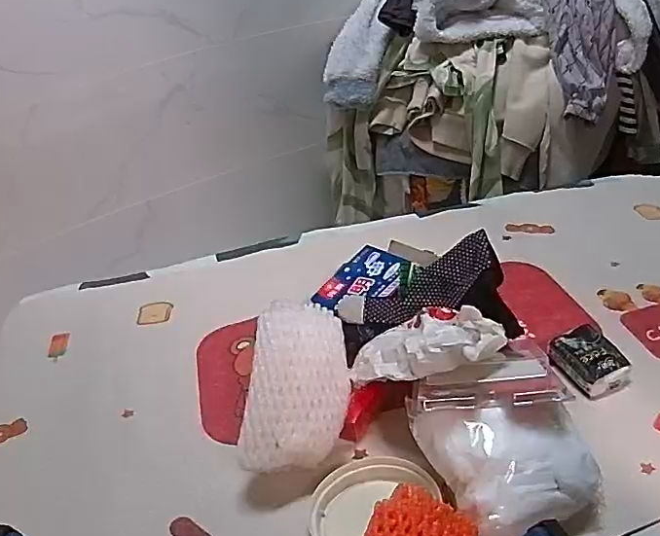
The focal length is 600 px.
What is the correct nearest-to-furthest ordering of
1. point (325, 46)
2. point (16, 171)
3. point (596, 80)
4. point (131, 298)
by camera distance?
1. point (131, 298)
2. point (596, 80)
3. point (16, 171)
4. point (325, 46)

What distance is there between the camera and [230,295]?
0.670 meters

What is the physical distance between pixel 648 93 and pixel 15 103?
125.7 centimetres

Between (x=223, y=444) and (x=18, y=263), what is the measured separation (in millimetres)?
967

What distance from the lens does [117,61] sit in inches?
45.48

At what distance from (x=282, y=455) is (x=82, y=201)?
3.324 feet

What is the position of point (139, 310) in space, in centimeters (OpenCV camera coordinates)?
(-21.8, 4.7, 66.4)

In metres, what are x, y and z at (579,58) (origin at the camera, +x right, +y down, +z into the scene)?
(0.444, -0.380, 0.955)

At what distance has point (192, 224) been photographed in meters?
1.372

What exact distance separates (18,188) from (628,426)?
1.191m

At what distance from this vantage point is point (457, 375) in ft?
1.321

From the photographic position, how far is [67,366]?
583mm

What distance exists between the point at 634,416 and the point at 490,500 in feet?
0.600

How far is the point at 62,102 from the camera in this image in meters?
1.131

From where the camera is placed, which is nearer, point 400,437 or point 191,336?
point 400,437

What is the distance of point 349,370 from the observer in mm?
480

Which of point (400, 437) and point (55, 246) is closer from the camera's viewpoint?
point (400, 437)

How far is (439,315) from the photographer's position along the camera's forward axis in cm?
46.2

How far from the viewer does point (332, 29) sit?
1.345 m

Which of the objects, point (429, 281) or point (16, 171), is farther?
point (16, 171)

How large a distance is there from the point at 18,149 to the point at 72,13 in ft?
1.010

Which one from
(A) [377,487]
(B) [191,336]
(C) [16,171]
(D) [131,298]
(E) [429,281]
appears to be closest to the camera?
(A) [377,487]

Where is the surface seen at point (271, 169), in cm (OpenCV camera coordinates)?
(-13.6, -23.5, 141.0)
